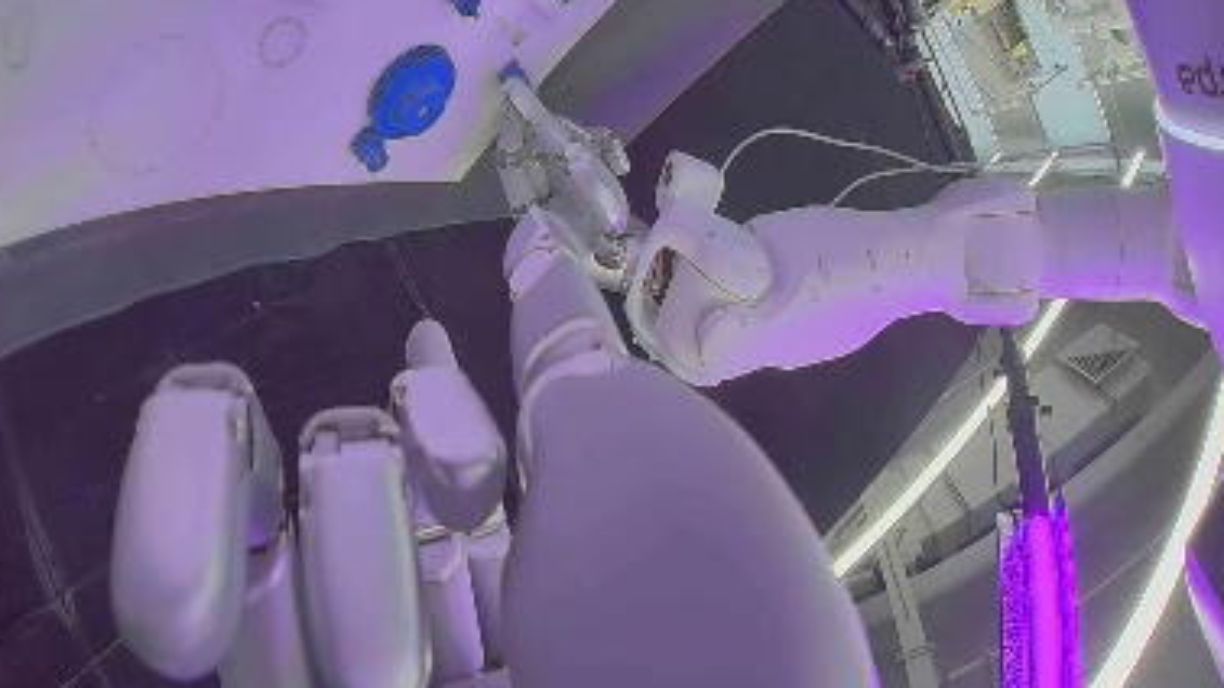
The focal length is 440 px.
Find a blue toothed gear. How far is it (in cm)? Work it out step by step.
Pixel: (413, 89)
Endpoints: (375, 129), (449, 55)
Apparent size = √((449 − 375)² + (129 − 55)²) = 105 px
Actual size ≈ 5.9 cm
Distance from the camera = focal length × actual size ÷ apparent size = 440 × 5.9 ÷ 105 = 24.7 cm
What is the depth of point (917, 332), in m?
1.089
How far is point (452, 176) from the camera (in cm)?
41.0
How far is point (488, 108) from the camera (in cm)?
34.6
